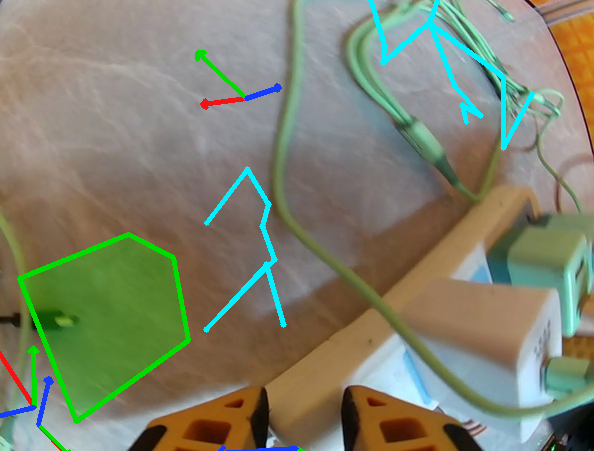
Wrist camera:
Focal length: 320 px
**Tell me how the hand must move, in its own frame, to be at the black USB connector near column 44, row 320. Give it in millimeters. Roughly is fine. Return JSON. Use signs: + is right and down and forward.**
{"right_mm": -91, "down_mm": -24, "forward_mm": -4}

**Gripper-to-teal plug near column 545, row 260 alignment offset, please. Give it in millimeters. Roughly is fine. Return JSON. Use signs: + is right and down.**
{"right_mm": 97, "down_mm": -32}

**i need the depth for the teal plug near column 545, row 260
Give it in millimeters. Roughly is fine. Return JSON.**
{"result_mm": 96}

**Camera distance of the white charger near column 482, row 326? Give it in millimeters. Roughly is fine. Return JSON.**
{"result_mm": 77}

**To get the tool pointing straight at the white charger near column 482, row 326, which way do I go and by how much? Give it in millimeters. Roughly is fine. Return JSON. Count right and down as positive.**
{"right_mm": 50, "down_mm": -26}

